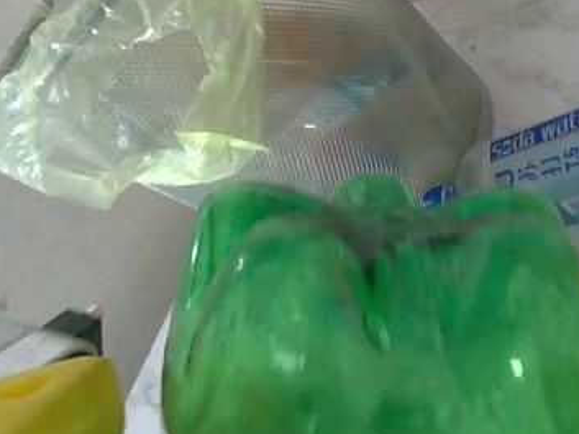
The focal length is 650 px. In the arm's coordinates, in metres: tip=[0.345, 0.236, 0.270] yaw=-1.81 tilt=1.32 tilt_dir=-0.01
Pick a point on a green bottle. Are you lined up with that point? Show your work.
Green bottle: at (384, 361)
Going straight down, the gripper lands at: (390, 394)
Error right in the picture ≈ 0.008 m
Error up in the picture ≈ -0.002 m
Picture right, in the arm's axes = (cos(yaw), sin(yaw)) = (cos(-1.81), sin(-1.81)) = (-0.237, -0.972)
Picture up, in the arm's axes = (-sin(yaw), cos(yaw)) = (0.972, -0.237)
Move = error right × picture right + error up × picture up = 0.008 × (-0.237, -0.972) + (-0.002) × (0.972, -0.237) = (-0.004, -0.007) m
Goal = tip + move = (0.345, 0.236) + (-0.004, -0.007) = (0.341, 0.229) m
Length of the move = √((-0.004)² + (-0.007)²) = 0.008 m
Lined up (within 0.02 m)? 0.008 < 0.02, so yes
